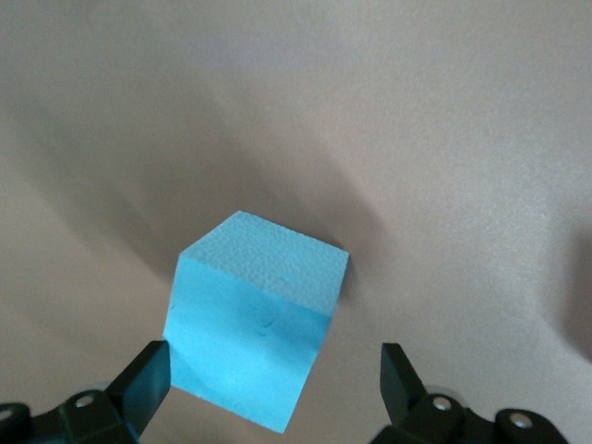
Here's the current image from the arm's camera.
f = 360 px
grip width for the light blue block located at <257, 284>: 2 inches
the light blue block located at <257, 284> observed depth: 5 inches
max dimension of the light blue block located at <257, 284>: 3 inches
